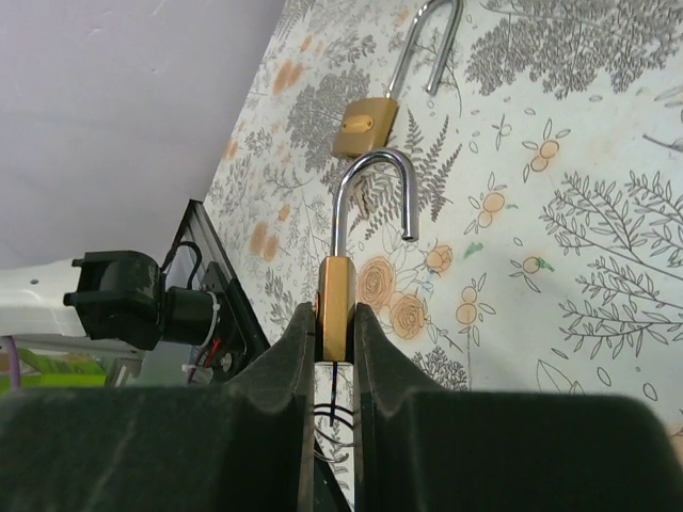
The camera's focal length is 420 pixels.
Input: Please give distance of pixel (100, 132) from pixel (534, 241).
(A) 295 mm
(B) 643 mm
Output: B
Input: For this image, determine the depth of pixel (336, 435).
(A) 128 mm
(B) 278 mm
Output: B
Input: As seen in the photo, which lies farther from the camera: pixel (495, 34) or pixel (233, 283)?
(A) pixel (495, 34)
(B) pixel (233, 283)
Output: B
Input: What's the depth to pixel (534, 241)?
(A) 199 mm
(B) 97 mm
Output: A
